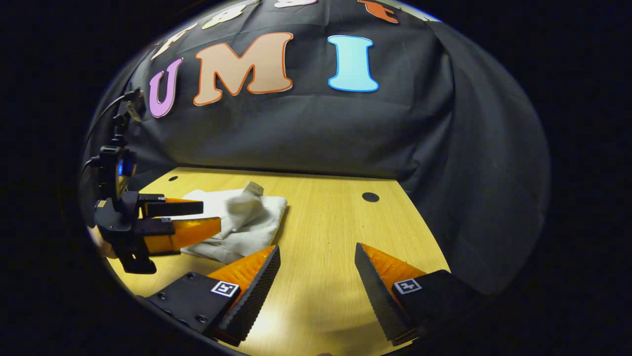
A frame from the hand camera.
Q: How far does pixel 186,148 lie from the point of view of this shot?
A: 53 cm from the camera.
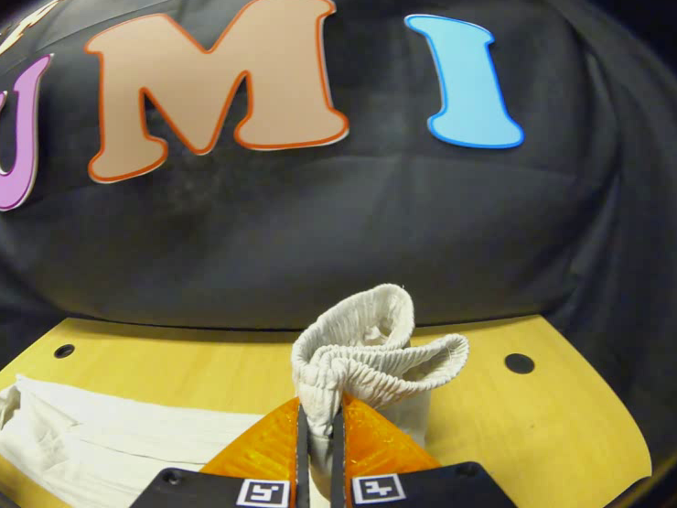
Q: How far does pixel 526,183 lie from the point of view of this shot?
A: 32 cm from the camera.
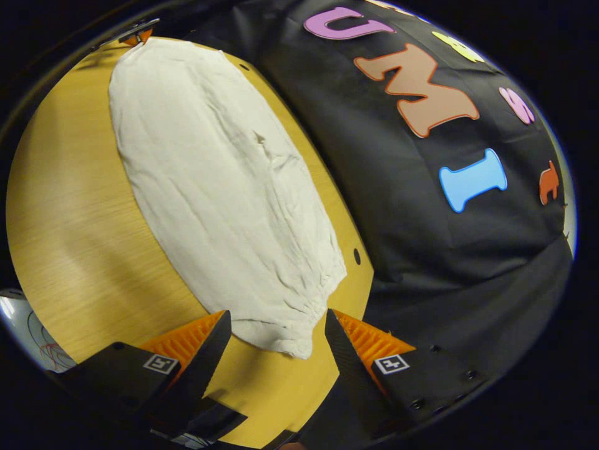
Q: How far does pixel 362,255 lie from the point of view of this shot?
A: 67 cm from the camera.
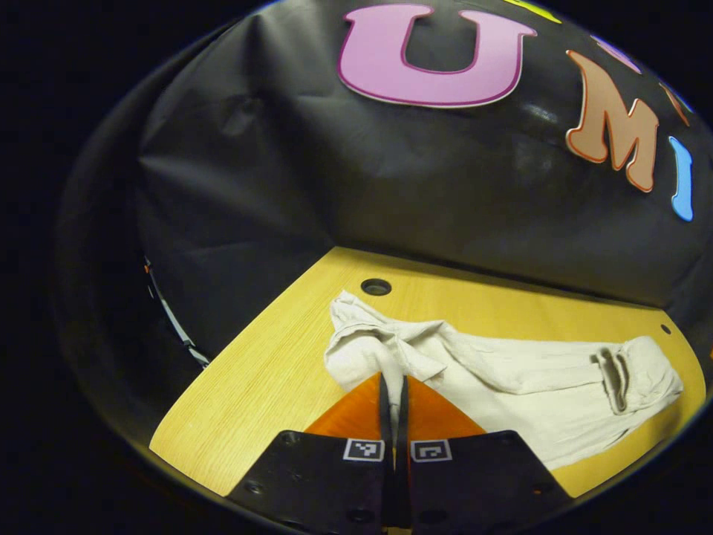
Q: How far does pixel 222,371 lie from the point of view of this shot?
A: 22 cm from the camera.
